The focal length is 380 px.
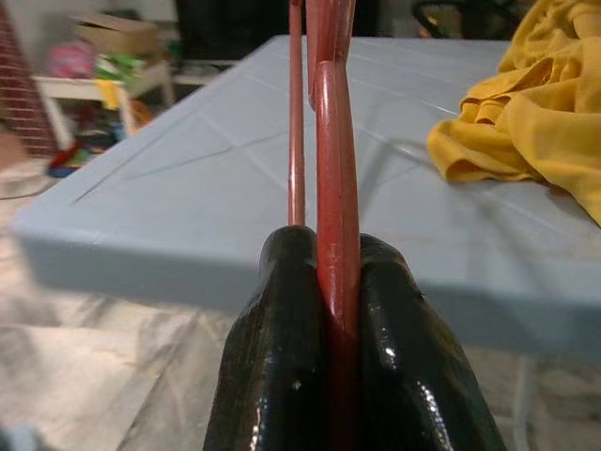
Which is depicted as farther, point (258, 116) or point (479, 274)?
point (258, 116)

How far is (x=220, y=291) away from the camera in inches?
7.39

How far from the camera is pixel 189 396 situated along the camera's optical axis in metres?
0.873

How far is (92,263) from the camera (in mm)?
196

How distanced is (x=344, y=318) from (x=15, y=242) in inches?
7.94

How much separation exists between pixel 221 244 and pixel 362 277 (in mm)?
124

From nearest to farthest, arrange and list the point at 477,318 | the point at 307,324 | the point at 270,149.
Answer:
the point at 307,324 < the point at 477,318 < the point at 270,149

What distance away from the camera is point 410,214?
20.7 centimetres

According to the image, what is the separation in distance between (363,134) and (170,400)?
0.811 m

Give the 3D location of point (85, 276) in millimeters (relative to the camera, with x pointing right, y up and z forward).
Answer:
(-115, -27, 200)

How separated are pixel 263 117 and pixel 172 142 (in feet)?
0.292

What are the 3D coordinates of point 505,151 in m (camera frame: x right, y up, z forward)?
(0.124, 0.045, 0.237)

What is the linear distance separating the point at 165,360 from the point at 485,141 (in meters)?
0.927

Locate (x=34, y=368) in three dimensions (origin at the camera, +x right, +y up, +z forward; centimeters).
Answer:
(-65.7, -34.9, 92.7)

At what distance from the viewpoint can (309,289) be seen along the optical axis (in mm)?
65

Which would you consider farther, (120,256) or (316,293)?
(120,256)

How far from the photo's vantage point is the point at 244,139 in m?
0.299

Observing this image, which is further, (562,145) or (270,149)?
(270,149)

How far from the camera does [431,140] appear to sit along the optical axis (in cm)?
24.8

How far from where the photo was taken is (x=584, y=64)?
8.93 inches

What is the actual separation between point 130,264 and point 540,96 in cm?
25.6

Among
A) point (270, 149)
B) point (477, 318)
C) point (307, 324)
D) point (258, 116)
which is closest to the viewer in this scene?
point (307, 324)

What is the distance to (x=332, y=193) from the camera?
73mm
